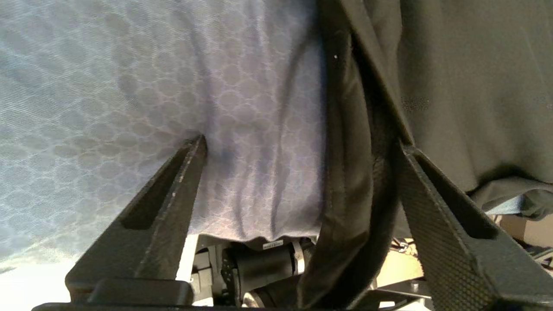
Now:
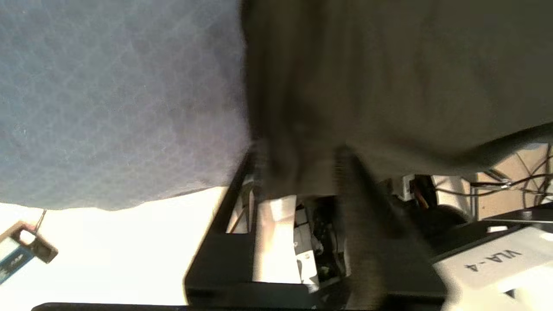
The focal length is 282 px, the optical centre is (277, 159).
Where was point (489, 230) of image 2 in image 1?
[378, 301]
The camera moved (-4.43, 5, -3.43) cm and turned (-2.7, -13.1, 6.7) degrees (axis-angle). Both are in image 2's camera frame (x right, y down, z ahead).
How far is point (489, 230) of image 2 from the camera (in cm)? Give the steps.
In image 1: (378, 301)
Lens distortion: small
With the camera's turn undone = (378, 301) rotated by (2.7, 13.1, -6.7) degrees = (473, 283)
Parallax in y = 283 - 230 = 53 px
Pixels from centre = 283 - 159 = 124 px
Depth = (focal length · move down - pixels from centre · move ahead) / parallax = (282 · 5 - 124 · (-3.43)) / 53 = (1410 - (-425.32)) / 53 = 1835.32 / 53 = 34.6 cm
